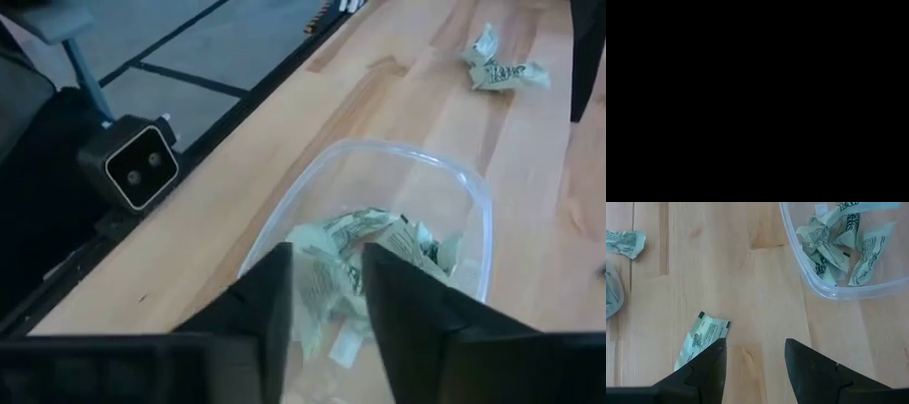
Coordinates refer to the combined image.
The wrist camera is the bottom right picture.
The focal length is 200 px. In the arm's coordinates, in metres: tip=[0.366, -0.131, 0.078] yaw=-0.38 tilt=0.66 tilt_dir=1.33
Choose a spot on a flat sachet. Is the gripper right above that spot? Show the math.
Flat sachet: pixel (702, 338)
Spot straight below the gripper: (758, 356)
Gap right in the image ≈ -0.051 m
Gap up in the image ≈ 0.017 m
Image right, in the arm's axes = (cos(yaw), sin(yaw)) = (cos(-0.38), sin(-0.38)) = (0.929, -0.371)
Image up, in the arm's axes = (-sin(yaw), cos(yaw)) = (0.371, 0.929)
Move = gap right × image right + gap up × image up = -0.051 × (0.929, -0.371) + 0.017 × (0.371, 0.929) = (-0.041, 0.035) m
Target = tip + move = (0.366, -0.131) + (-0.041, 0.035) = (0.325, -0.096) m
Length of the move = √((-0.041)² + 0.035²) = 0.054 m
Lined up (within 0.02 m)? 0.054 ≥ 0.02, so no
